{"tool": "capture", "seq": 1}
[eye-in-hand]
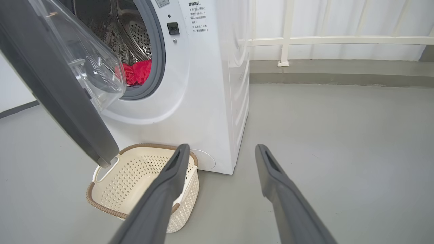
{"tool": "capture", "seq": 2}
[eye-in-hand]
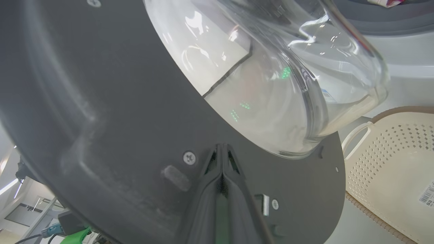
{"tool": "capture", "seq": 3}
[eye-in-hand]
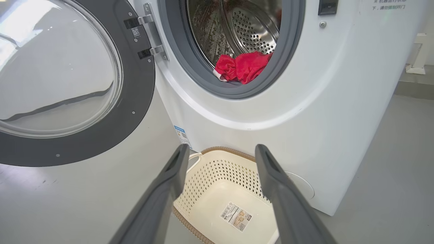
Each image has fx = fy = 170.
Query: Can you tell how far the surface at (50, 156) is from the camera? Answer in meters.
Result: 0.379
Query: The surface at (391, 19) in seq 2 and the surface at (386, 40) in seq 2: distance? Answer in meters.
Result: 0.034
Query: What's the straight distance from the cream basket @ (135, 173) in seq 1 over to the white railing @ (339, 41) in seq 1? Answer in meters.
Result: 1.389
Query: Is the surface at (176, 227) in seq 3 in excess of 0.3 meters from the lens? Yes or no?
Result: Yes.
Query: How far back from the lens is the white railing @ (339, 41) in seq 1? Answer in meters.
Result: 1.022
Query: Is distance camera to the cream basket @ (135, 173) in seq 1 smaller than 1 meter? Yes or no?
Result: Yes.
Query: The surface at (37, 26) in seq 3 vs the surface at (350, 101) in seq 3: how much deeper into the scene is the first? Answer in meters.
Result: 0.053
